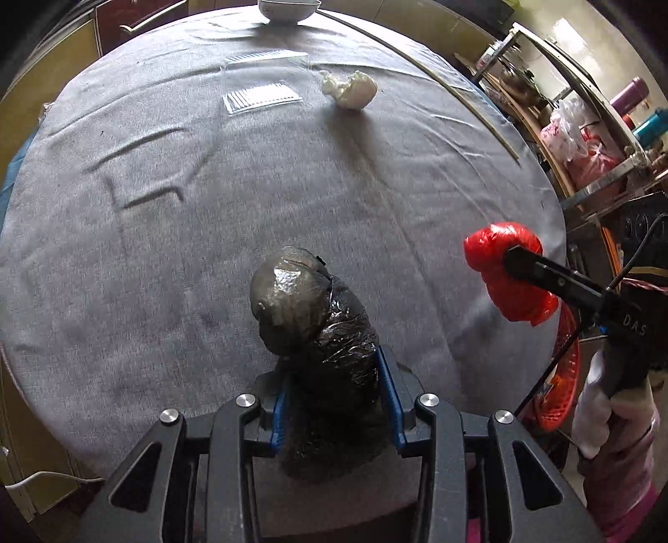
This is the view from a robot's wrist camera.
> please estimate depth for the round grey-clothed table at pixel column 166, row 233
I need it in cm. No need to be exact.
The depth is 14 centimetres.
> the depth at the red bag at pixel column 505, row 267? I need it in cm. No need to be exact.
It's about 14 centimetres away.
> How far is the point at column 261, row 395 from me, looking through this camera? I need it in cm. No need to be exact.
It's 8 centimetres away.
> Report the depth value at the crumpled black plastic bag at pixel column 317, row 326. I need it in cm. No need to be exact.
Roughly 9 centimetres.
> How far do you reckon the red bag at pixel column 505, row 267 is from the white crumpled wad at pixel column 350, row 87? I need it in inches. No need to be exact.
Roughly 8 inches.
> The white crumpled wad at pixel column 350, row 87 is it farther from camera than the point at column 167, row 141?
yep
